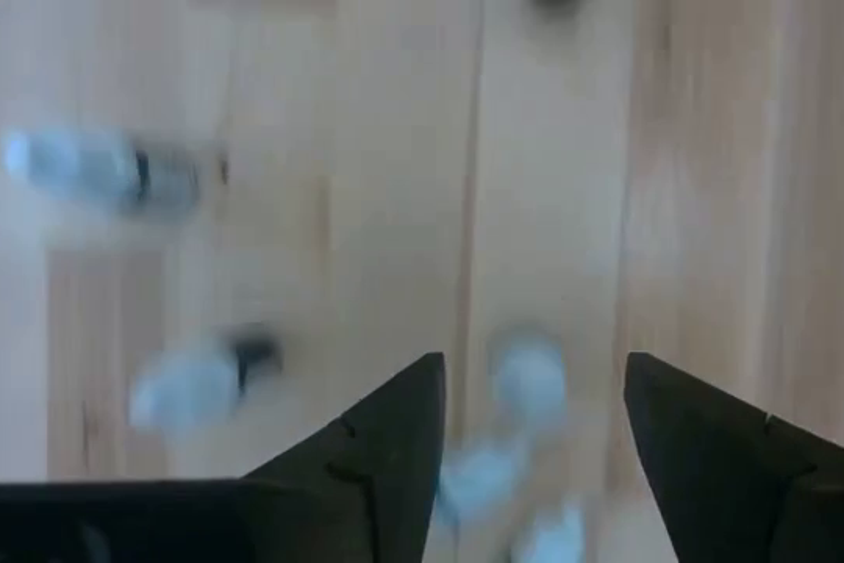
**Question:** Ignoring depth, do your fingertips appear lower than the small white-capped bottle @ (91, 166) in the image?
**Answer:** Yes

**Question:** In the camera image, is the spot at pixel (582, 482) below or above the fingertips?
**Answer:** Below

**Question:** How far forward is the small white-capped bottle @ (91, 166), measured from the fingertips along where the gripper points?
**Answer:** 2.3 cm

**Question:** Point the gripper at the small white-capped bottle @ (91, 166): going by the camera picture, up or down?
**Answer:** Up

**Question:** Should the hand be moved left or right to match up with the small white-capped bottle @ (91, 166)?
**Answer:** Left

